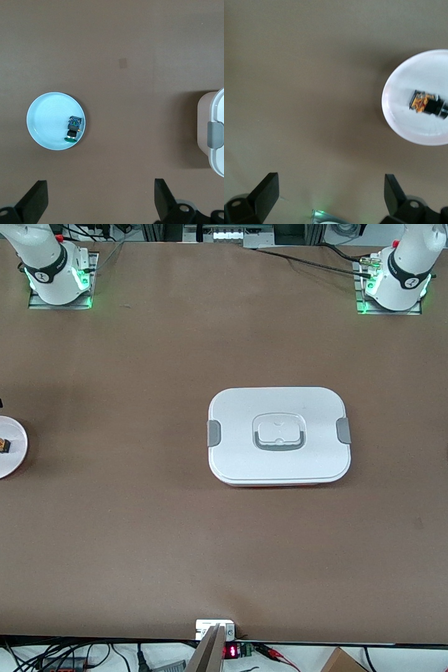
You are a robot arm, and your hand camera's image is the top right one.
[INFO] shift to point the gripper at the orange switch at 429,104: right: 16.3 cm; up: 5.6 cm
[INFO] the orange switch at 429,104 range from camera: 32.1 cm
